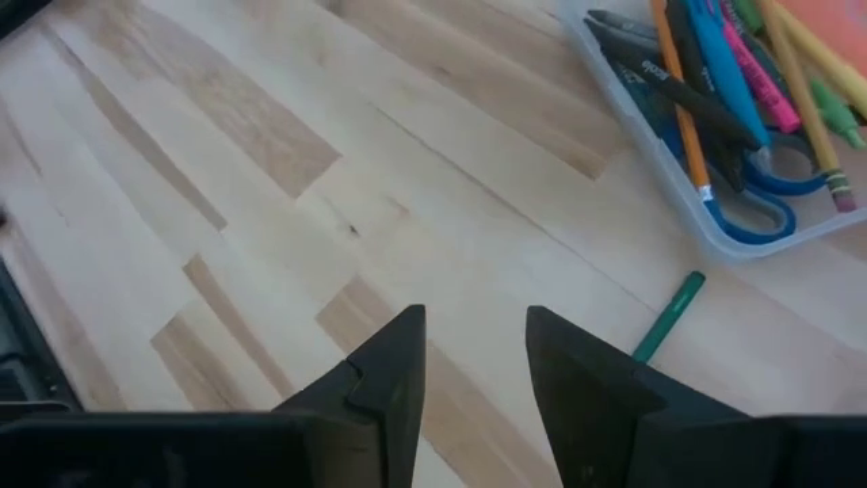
Compute the depth of the green marker at (664, 324) in camera coordinates. Report lengths in centimetres.

23.0cm.

What forward distance along the gripper's pointing direction separates the fingertips from the pink pen at (766, 92) in centimetres?

16.2cm.

How far left or right should I steer the arm to line up with the pink pen at (766, 92) in centimetres?

17.4cm to the right.

Could you work out how far sideways the hand has to go to line up with the green marker at (664, 324) in centimetres?

11.0cm to the right.

